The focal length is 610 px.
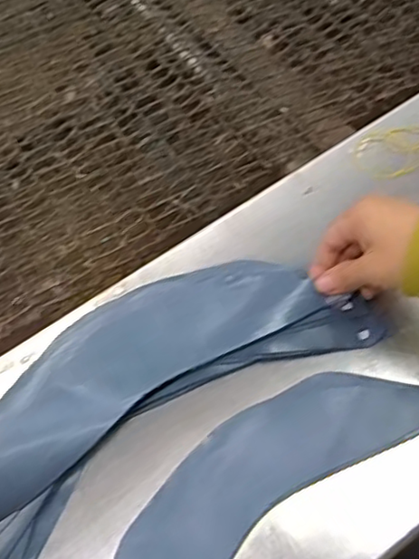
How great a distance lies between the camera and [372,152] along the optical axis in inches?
20.89

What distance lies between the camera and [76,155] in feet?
1.944

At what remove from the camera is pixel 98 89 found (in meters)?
0.629

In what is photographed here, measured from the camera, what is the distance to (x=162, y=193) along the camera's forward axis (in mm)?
560

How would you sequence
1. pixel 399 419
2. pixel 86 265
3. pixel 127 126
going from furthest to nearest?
pixel 127 126 > pixel 86 265 > pixel 399 419

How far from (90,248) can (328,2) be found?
395 mm

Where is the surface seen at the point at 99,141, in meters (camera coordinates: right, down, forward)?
(-0.111, -0.139, 0.598)

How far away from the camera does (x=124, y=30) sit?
65.9 cm

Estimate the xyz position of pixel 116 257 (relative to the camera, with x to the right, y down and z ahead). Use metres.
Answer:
(-0.082, -0.020, 0.530)

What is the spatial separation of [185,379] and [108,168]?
0.803 ft

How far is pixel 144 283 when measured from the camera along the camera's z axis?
0.486 m

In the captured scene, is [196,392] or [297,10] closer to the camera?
[196,392]

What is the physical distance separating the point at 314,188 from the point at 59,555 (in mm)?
338

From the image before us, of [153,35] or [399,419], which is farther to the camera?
[153,35]

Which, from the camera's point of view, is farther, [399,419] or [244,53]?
[244,53]

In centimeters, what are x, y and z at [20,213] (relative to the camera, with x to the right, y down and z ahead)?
(-17.9, -6.3, 56.6)

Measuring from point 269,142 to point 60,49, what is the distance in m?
0.268

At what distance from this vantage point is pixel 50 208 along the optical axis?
56.4cm

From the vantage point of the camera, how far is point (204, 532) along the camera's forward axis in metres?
0.401

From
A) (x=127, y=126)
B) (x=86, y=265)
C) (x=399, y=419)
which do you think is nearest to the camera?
(x=399, y=419)

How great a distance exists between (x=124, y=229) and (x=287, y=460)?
244 millimetres

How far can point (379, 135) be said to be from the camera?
1.772 feet

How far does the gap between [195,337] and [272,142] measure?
23.3 centimetres
